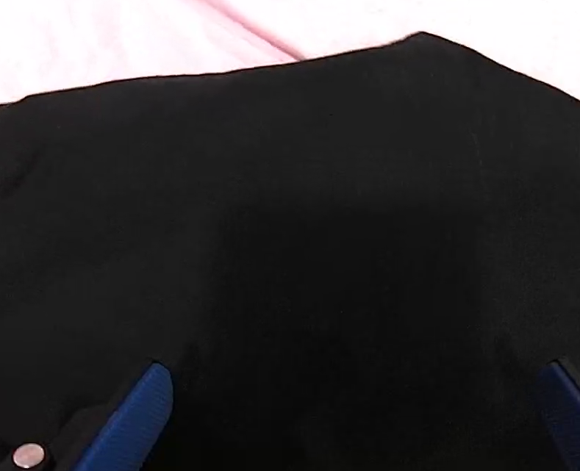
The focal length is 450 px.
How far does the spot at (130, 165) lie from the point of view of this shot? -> 17.5 cm
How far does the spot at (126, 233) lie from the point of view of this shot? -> 16.3 cm
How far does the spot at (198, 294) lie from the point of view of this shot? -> 15.5 cm
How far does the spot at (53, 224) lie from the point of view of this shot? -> 16.3 cm
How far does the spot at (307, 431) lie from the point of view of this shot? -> 13.3 cm
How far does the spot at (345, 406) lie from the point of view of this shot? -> 13.7 cm
